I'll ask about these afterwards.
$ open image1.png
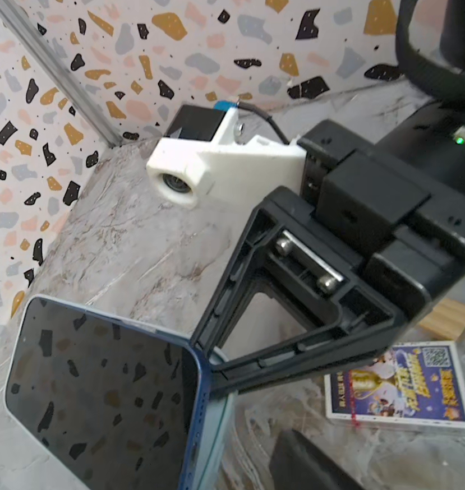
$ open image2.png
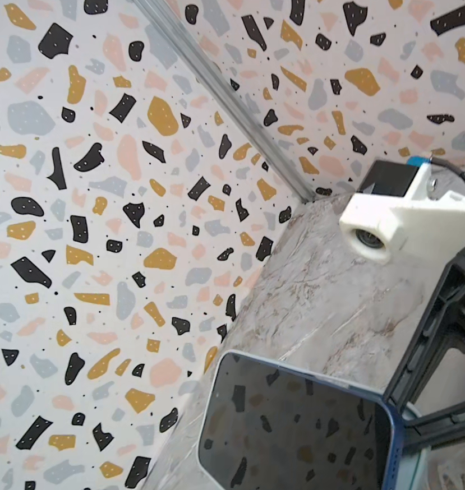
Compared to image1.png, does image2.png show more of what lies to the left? yes
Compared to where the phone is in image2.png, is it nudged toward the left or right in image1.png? left
